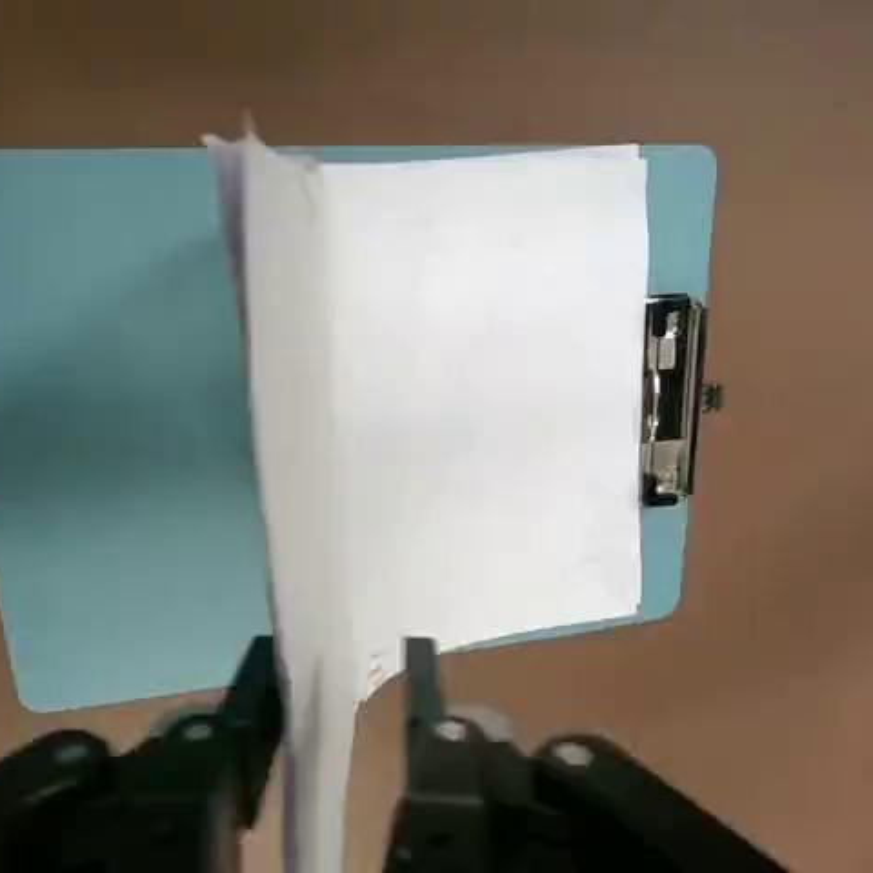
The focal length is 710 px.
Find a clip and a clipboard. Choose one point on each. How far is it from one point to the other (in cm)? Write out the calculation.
Clip: pixel (672, 399), depth: about 32.1 cm
Clipboard: pixel (91, 417), depth: about 27.3 cm
Offset across the image: about 24.5 cm
Depth offset = 32.1 - 27.3 = 4.8 cm
Total distance = sqrt(offset across the image^2 + depth offset^2) = sqrt(24.5^2 + 4.8^2) = 25.0 cm
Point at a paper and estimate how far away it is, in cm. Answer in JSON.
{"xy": [475, 399], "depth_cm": 30.4}
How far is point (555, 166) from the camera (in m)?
0.286
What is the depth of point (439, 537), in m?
0.317
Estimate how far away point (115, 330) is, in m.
0.267
